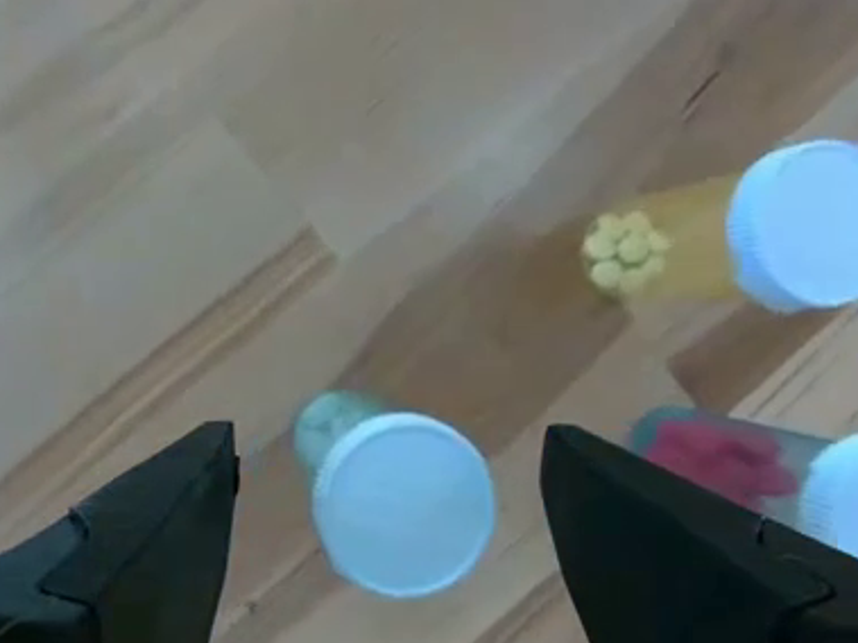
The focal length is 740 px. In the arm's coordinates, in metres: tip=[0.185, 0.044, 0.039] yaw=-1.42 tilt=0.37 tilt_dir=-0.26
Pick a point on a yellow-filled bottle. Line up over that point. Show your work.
Yellow-filled bottle: pixel (779, 236)
Spot straight below the gripper: (352, 420)
Gap right in the image ~ 0.058 m
Gap up in the image ~ 0.034 m
Image right, in the arm's axes = (cos(yaw), sin(yaw)) = (cos(-1.42), sin(-1.42)) = (0.150, -0.989)
Image up, in the arm's axes = (-sin(yaw), cos(yaw)) = (0.989, 0.150)
Move = gap right * image right + gap up * image up = 0.058 * (0.150, -0.989) + 0.034 * (0.989, 0.150) = (0.042, -0.052) m
Goal = tip + move = (0.185, 0.044) + (0.042, -0.052) = (0.227, -0.008) m
Distance to move = sqrt(0.042**2 + (-0.052)**2) = 0.067 m
Lined up before moving (within 0.02 m)? 0.067 >= 0.02, so no
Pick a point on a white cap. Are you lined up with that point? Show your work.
White cap: pixel (816, 209)
Spot straight below the gripper: (352, 420)
Gap right in the image ~ 0.063 m
Gap up in the image ~ 0.038 m
Image right, in the arm's axes = (cos(yaw), sin(yaw)) = (cos(-1.42), sin(-1.42)) = (0.150, -0.989)
Image up, in the arm's axes = (-sin(yaw), cos(yaw)) = (0.989, 0.150)
Move = gap right * image right + gap up * image up = 0.063 * (0.150, -0.989) + 0.038 * (0.989, 0.150) = (0.047, -0.057) m
Goal = tip + move = (0.185, 0.044) + (0.047, -0.057) = (0.232, -0.013) m
Distance to move = sqrt(0.047**2 + (-0.057)**2) = 0.074 m
Lined up (within 0.02 m)? 0.074 >= 0.02, so no
